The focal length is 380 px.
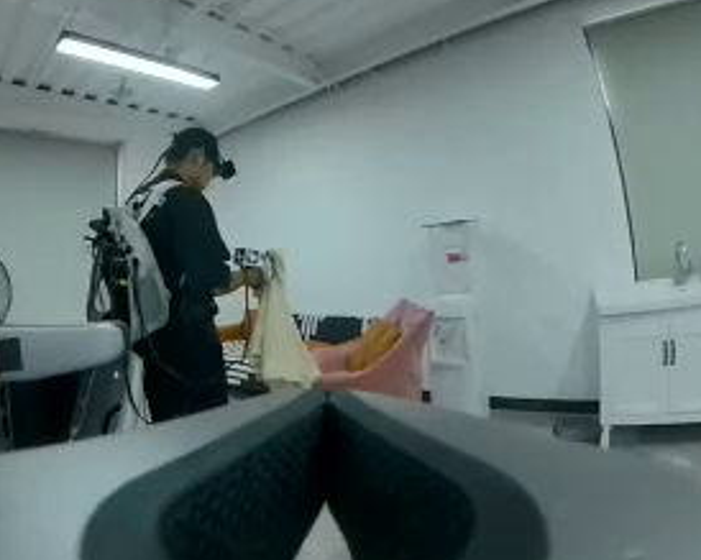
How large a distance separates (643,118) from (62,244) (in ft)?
17.403

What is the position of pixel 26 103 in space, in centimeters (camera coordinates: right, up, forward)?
(-323.9, 160.8, 278.6)

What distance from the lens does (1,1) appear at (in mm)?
1526

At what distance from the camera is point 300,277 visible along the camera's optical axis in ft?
12.715

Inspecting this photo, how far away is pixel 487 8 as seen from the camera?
227.9cm

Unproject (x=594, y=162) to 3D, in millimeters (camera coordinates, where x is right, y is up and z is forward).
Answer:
(1644, 713, 2257)

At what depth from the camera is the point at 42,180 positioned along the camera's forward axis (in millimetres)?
3289

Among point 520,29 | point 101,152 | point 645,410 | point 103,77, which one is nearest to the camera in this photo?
point 645,410

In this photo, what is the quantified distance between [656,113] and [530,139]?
86.9 centimetres

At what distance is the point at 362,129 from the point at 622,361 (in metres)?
2.670

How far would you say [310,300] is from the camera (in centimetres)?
383.4

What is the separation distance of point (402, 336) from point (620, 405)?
126.7cm

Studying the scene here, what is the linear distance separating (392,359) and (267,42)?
2.618 metres

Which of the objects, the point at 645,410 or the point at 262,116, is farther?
the point at 262,116

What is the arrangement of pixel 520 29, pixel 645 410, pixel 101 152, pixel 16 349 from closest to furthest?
1. pixel 16 349
2. pixel 645 410
3. pixel 520 29
4. pixel 101 152

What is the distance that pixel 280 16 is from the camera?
2413 millimetres

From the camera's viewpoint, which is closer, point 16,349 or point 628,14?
point 16,349

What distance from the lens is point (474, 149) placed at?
8.929ft

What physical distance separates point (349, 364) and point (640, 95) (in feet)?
8.640

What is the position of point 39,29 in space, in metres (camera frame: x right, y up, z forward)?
(-2.363, 1.780, 1.947)

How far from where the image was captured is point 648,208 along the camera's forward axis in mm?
2131

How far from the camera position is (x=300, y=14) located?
7.952ft
